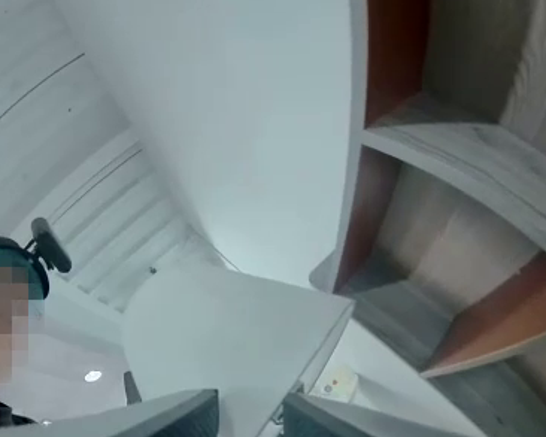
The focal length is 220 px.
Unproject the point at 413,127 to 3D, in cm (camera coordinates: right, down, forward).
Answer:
(10.9, -7.6, 16.8)

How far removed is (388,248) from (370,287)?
80 mm

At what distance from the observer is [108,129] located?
49.24 inches

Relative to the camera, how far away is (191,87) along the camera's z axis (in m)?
0.614

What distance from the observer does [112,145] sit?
1.181 metres

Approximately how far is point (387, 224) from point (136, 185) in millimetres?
1745

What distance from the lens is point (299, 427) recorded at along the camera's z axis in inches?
2.87

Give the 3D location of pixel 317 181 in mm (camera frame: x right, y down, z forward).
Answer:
(92, -80, 491)

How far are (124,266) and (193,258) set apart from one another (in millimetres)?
734

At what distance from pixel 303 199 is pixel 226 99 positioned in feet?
1.005

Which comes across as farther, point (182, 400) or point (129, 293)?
point (129, 293)

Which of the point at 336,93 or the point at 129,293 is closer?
the point at 336,93

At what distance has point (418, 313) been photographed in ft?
1.139

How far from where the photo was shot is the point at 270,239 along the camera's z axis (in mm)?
901

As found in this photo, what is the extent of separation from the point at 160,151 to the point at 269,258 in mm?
900

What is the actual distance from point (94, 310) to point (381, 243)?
206.6cm

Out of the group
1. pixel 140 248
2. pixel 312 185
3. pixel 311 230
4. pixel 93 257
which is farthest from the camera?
pixel 140 248

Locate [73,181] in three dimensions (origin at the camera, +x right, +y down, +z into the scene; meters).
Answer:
(-1.138, -0.291, 1.085)

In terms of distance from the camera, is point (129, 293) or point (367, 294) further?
point (129, 293)

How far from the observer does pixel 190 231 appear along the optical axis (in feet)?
7.094

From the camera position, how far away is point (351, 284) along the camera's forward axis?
404 mm

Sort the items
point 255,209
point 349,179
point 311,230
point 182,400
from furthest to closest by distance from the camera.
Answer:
point 255,209
point 311,230
point 349,179
point 182,400

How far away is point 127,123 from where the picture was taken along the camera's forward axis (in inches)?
49.92
